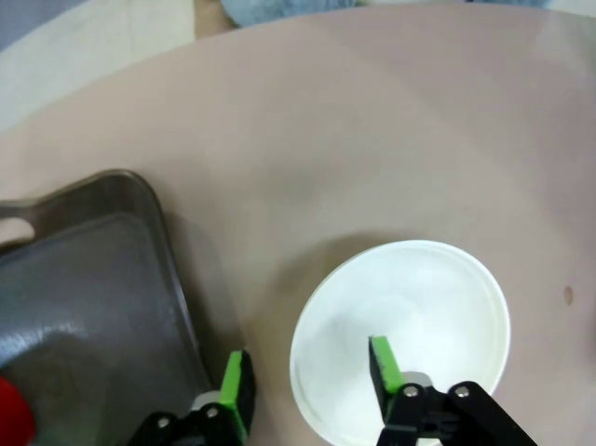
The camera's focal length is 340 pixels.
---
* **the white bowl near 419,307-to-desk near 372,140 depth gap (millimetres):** 28
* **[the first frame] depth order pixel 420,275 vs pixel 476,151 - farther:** pixel 476,151
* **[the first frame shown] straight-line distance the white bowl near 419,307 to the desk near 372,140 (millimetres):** 104
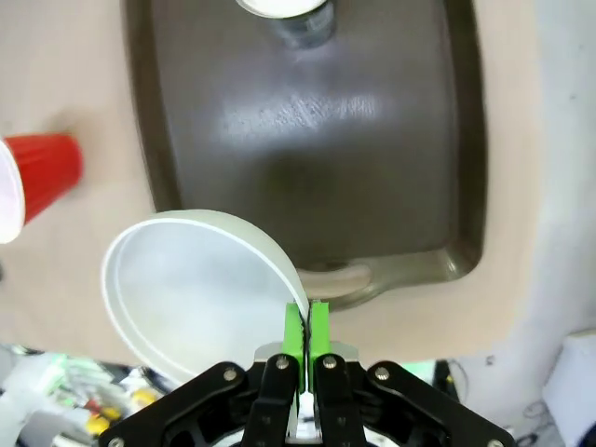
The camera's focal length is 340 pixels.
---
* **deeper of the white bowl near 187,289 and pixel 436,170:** pixel 436,170
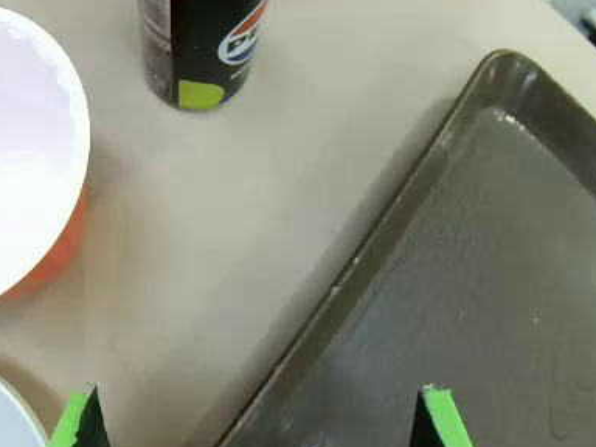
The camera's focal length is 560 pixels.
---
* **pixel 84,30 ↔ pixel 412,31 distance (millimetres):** 176
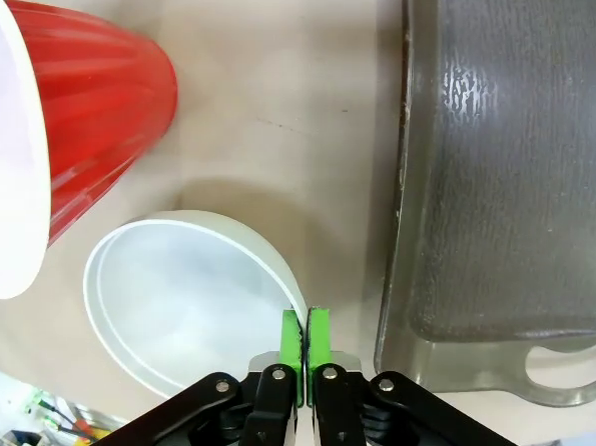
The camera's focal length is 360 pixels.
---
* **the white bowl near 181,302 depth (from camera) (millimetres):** 182
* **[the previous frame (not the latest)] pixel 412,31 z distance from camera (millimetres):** 299
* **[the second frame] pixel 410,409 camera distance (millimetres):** 83
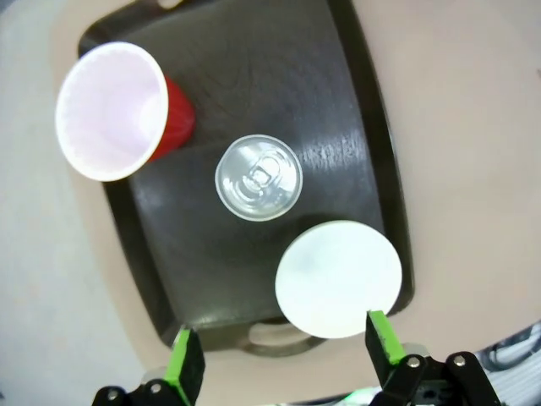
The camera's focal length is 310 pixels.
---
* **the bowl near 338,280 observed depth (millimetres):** 263
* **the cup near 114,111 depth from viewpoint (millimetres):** 237
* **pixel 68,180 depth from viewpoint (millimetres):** 314
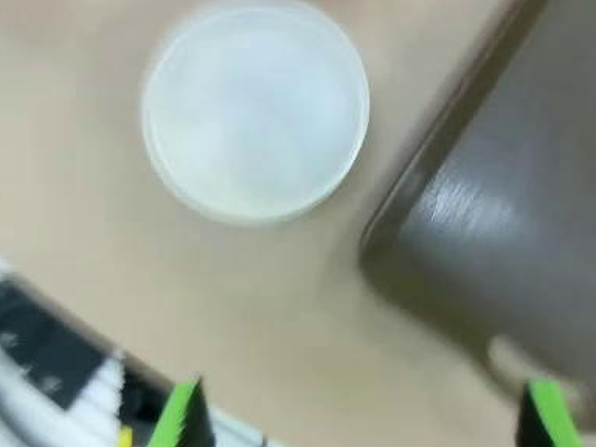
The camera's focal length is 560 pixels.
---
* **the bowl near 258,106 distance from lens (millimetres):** 319
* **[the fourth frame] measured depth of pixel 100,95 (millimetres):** 87
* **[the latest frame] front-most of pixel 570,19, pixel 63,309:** pixel 570,19
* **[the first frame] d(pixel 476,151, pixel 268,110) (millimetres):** 147
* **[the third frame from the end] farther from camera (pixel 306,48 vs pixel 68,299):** pixel 68,299
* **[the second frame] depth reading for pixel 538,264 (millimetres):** 1270
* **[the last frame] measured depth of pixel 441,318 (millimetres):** 307
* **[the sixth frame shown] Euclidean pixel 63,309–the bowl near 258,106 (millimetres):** 183
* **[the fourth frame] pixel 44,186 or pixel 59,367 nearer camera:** pixel 44,186
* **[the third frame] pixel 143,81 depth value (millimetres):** 261
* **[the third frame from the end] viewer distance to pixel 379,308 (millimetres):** 191
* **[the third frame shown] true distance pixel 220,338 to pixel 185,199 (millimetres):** 66
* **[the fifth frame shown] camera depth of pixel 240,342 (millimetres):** 329
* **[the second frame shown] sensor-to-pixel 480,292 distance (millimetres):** 315
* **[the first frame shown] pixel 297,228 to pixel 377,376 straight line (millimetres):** 102
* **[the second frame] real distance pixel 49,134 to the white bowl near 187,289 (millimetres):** 247
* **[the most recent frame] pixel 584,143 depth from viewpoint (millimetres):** 300
